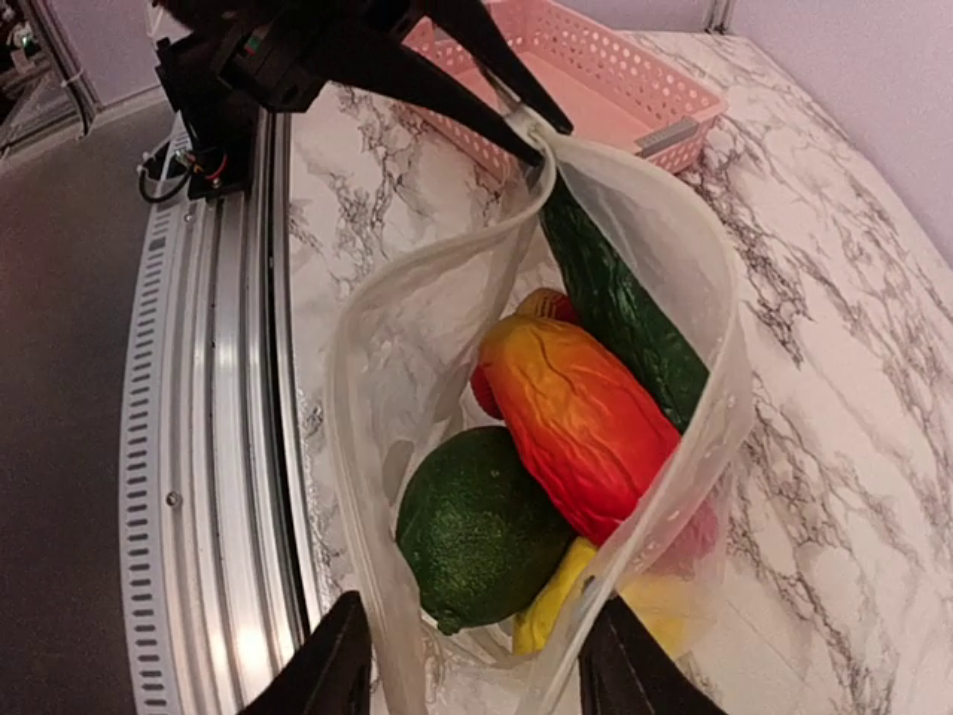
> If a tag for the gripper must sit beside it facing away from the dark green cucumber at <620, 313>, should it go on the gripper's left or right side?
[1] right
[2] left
2
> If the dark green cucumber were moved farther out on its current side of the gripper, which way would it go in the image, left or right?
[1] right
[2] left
1
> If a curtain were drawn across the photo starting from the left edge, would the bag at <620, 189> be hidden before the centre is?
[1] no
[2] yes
1
